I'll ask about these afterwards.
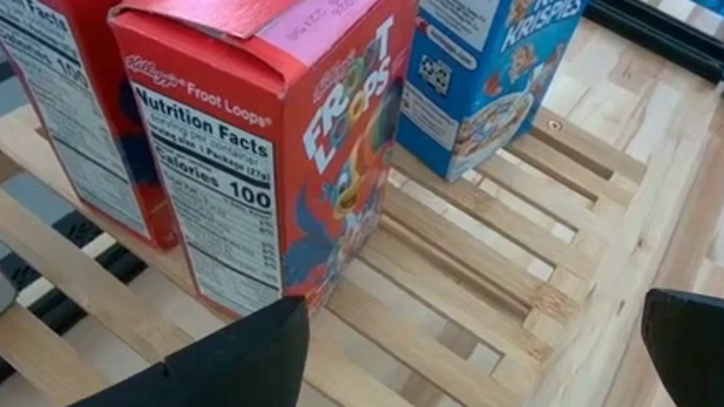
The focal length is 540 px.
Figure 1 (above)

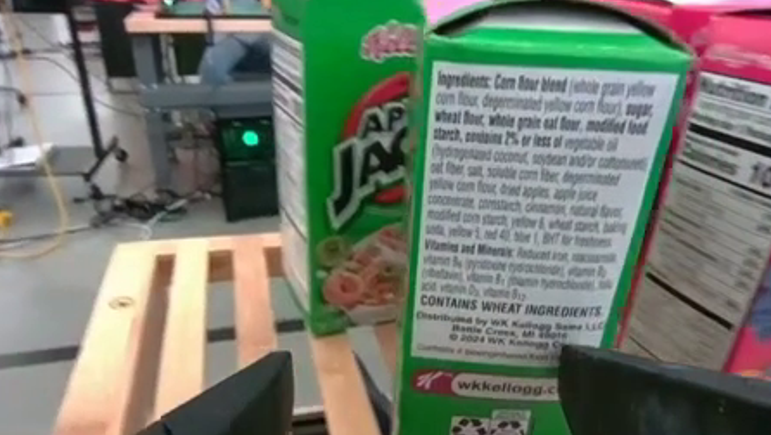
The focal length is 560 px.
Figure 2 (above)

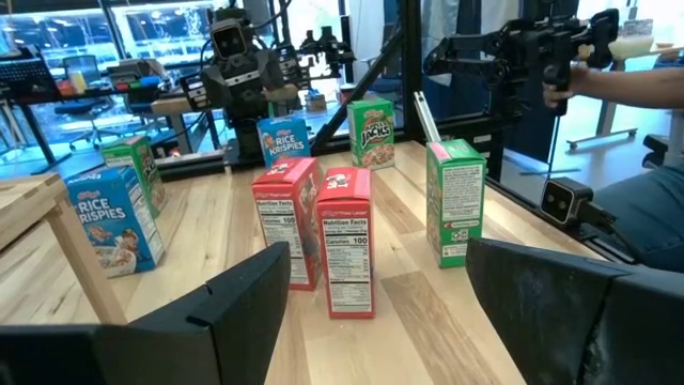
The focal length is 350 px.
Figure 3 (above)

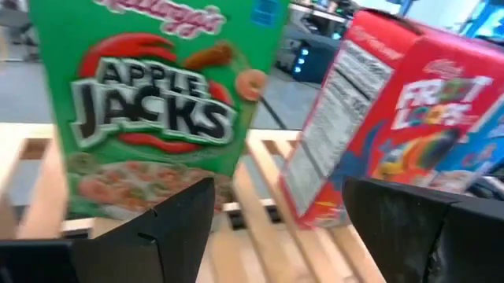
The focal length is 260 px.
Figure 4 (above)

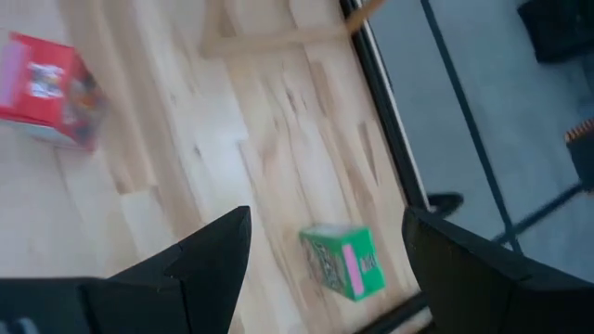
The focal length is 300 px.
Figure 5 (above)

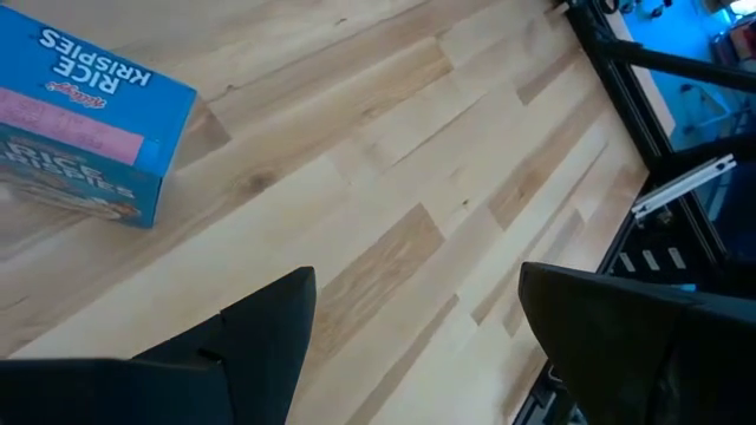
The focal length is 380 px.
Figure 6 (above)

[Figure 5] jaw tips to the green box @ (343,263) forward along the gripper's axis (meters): 0.173
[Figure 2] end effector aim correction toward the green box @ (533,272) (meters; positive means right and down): [0.021, -0.019]
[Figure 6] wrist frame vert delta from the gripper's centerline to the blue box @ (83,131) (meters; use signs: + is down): -0.039
